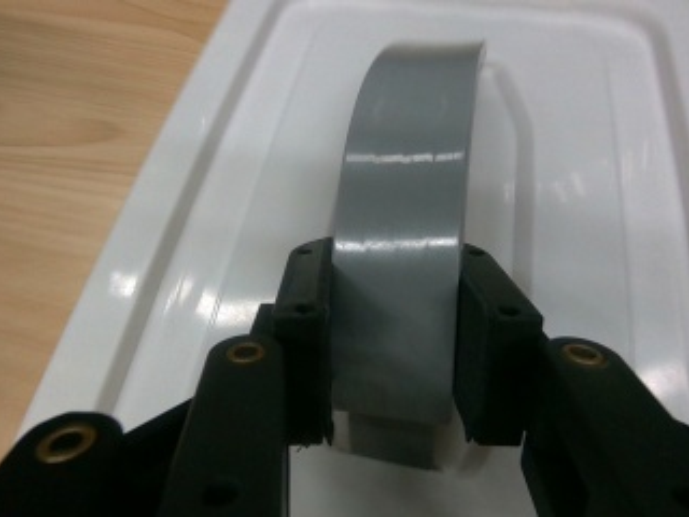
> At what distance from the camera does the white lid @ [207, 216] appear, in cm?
Looks like 14.7cm.
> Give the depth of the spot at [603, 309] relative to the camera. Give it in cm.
The spot at [603, 309] sits about 13.3cm away.
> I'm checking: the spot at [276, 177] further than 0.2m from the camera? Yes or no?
no
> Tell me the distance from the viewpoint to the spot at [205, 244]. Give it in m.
Roughly 0.143m from the viewpoint.
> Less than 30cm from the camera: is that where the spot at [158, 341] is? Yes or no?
yes
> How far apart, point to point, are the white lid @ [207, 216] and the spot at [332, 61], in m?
0.077m
